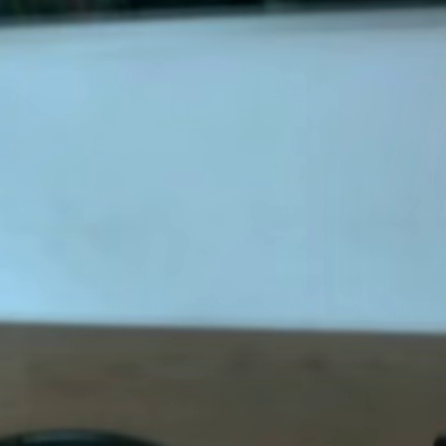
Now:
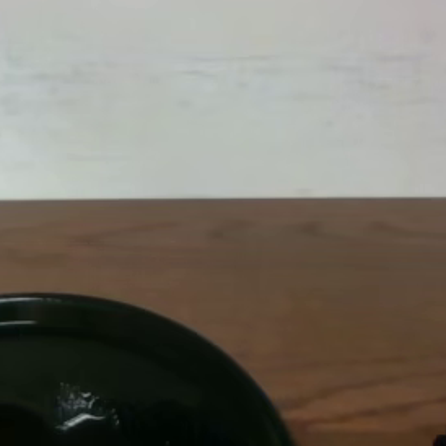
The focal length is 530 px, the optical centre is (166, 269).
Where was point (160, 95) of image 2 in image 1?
[187, 240]
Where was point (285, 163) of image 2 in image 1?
[295, 298]
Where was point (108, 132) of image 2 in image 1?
[141, 269]
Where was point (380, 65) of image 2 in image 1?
[376, 222]
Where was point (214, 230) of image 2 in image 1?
[231, 361]
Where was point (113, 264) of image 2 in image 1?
[143, 395]
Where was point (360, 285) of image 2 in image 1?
[358, 425]
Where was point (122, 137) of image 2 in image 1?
[153, 273]
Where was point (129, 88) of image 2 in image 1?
[160, 235]
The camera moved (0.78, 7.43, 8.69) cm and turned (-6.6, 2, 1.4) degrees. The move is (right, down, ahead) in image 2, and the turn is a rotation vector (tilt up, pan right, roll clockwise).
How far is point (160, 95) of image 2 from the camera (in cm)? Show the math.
Match in image 1: (187, 240)
Lens distortion: small
With the camera's turn undone = (187, 240) rotated by (6.6, -2, -1.4) degrees = (167, 178)
Parallax in y = 178 − 95 = 83 px
Pixels from centre = 178 − 269 = -91 px
Depth = (focal length × move down − pixels from centre × move ahead) / parallax = (530 × 7.43 − (-91) × 8.69) / 83 = (3937.9 − (-790.79)) / 83 = 4728.69 / 83 = 57.0 cm
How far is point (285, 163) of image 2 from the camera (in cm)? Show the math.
Match in image 1: (295, 298)
Lens distortion: small
With the camera's turn undone = (295, 298) rotated by (6.6, -2, -1.4) degrees = (276, 234)
Parallax in y = 234 − 163 = 71 px
Pixels from centre = 234 − 269 = -35 px
Depth = (focal length × move down − pixels from centre × move ahead) / parallax = (530 × 7.43 − (-35) × 8.69) / 71 = (3937.9 − (-304.15)) / 71 = 4242.05 / 71 = 59.7 cm
